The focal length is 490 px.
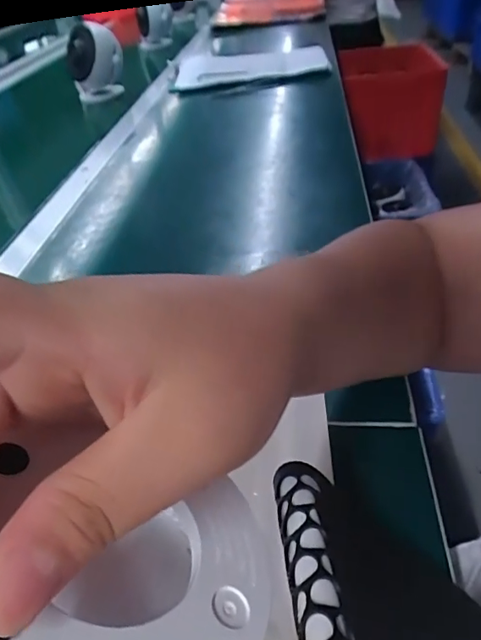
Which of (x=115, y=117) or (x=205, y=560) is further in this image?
(x=115, y=117)

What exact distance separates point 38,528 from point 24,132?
3.871 feet

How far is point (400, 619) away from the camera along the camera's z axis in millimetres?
216

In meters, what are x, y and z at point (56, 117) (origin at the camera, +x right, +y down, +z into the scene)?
(-0.390, -0.428, 1.031)

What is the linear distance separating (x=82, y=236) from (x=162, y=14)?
975mm

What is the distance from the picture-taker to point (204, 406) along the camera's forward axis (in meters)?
0.112

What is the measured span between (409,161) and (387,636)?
1659 mm

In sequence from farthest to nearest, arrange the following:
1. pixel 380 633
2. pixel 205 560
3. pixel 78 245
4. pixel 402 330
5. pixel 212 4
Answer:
1. pixel 212 4
2. pixel 78 245
3. pixel 402 330
4. pixel 380 633
5. pixel 205 560

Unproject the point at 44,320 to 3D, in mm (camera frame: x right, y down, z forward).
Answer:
(-40, 0, 100)

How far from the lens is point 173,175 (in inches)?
23.92

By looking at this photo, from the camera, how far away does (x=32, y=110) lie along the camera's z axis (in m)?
1.043

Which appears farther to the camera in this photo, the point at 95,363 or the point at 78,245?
the point at 78,245

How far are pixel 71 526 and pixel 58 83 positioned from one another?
41.80 inches

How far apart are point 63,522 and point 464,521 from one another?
1.079 meters

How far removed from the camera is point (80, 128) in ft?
3.365

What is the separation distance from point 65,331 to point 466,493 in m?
1.072

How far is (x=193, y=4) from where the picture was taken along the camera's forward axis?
1.610m

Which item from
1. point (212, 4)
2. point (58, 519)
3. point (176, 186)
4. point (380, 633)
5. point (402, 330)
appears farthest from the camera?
point (212, 4)

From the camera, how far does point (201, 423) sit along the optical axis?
11.2 cm

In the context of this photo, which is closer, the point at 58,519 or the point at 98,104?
the point at 58,519

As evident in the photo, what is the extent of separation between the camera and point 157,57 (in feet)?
4.339

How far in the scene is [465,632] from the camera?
0.698ft

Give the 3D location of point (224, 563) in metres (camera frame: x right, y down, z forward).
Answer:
(-0.004, 0.070, 0.139)
